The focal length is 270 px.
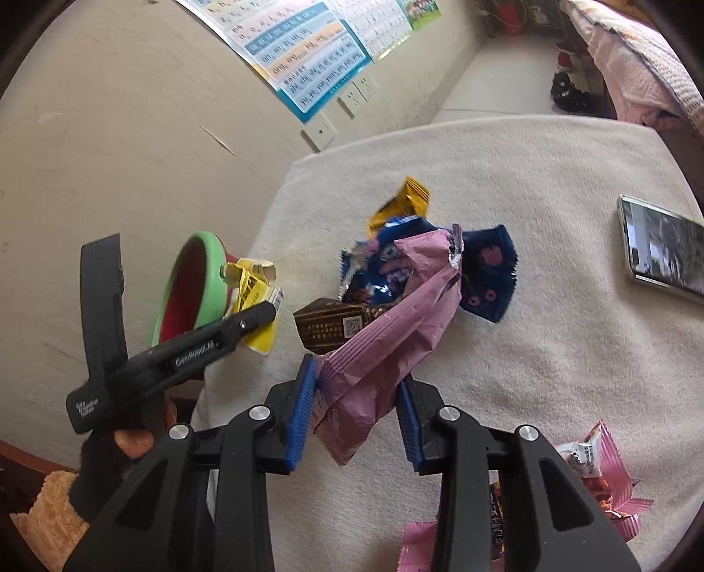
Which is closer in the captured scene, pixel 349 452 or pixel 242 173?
pixel 349 452

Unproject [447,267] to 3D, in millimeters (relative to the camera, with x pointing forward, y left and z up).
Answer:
(108, -40, 12)

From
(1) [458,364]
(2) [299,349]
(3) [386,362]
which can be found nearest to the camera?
(3) [386,362]

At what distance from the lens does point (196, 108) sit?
400 mm

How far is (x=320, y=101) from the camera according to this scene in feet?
1.99

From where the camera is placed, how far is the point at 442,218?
0.21 m

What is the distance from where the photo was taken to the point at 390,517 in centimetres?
13.8

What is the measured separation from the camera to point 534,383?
0.13 metres

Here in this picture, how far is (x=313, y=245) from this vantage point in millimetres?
282

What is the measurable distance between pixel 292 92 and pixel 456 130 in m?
0.52

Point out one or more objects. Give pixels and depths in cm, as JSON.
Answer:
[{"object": "pink foil wrapper", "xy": [387, 348], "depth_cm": 10.0}]

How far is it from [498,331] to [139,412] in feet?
0.75

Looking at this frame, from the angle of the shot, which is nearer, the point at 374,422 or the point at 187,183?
the point at 374,422

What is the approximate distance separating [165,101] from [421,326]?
24.66 inches

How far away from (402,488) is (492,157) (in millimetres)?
286

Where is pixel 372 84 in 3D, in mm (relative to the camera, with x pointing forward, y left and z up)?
(694, -66, 701)

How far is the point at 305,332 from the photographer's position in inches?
6.79

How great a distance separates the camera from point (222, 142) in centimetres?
48.1
